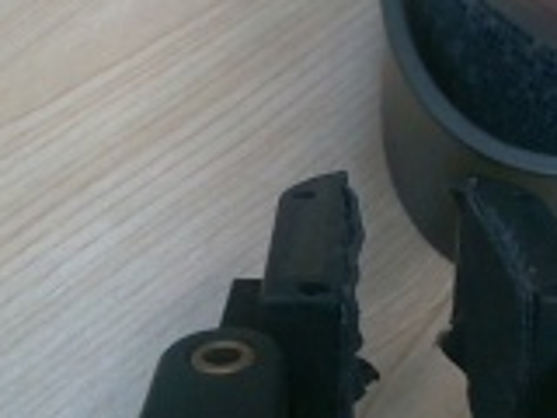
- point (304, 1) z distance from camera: 163 mm
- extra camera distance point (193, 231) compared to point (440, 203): 38 mm
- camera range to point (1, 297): 143 mm
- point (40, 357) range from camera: 138 mm
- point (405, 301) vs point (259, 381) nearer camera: point (259, 381)
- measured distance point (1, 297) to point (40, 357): 14 mm
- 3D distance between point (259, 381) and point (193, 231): 76 mm
